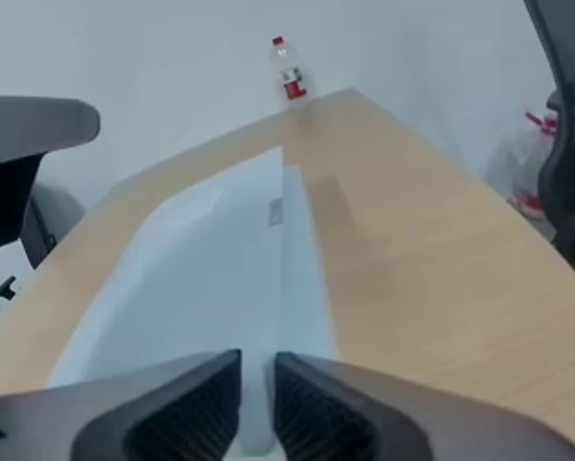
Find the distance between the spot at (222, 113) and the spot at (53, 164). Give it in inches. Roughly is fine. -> Around 33 inches.
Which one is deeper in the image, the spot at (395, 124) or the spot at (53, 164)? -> The spot at (53, 164).
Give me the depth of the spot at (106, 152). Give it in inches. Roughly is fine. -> Around 37 inches.
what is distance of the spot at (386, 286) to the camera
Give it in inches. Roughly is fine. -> Around 9 inches.
